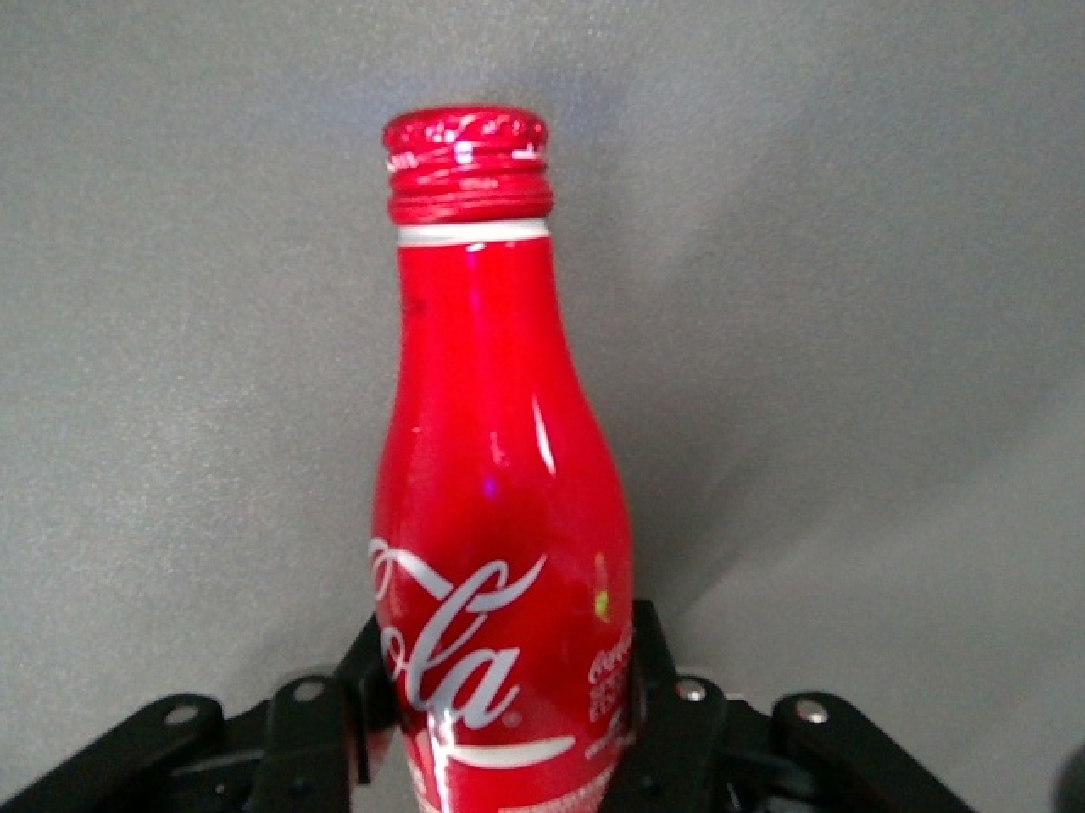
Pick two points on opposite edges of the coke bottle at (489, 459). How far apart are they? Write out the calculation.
Actual span ≈ 4.0 cm
Edge pixels: (382, 459), (611, 459)
Apparent span = 611 - 382 = 229 px
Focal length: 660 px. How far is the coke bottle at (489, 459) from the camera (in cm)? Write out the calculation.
Depth = focal length * actual span / apparent span = 660 * 4.0 / 229 = 11.5 cm
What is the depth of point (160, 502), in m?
0.148
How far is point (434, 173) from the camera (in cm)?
10.2
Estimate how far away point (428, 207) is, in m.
0.103
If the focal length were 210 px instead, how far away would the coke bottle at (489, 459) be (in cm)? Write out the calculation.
Depth = focal length * actual span / apparent span = 210 * 4.0 / 229 = 3.7 cm
